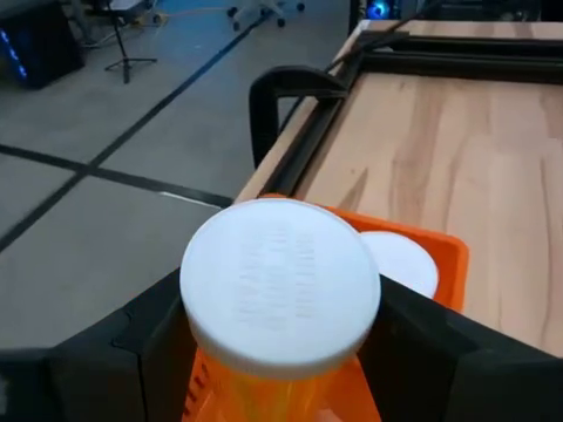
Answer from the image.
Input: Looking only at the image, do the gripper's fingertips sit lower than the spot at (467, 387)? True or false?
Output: False
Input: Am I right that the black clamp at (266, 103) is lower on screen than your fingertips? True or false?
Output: False
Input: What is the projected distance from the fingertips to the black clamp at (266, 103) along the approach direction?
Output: About 0.324m
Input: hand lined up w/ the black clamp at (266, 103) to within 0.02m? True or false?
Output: False
